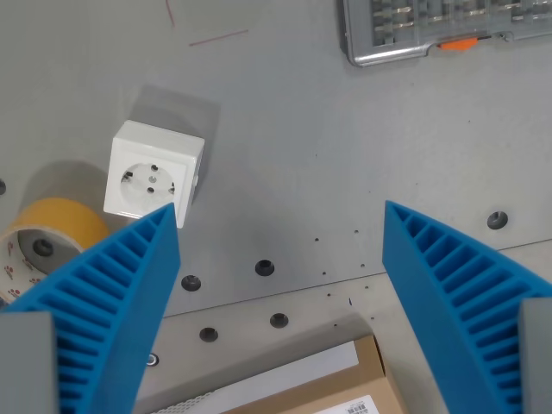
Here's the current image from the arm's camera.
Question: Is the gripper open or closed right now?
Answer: It is open.

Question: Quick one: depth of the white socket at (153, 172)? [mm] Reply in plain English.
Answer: Maybe 402 mm.

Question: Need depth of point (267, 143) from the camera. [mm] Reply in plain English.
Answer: Roughly 427 mm.

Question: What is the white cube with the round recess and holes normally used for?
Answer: It is a power socket, used for plugging in electrical devices.

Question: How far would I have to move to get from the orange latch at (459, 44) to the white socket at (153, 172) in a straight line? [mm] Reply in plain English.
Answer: It's about 246 mm.

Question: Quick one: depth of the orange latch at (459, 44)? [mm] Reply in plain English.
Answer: Estimated at 383 mm.

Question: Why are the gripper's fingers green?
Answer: They aren't green; they're blue.

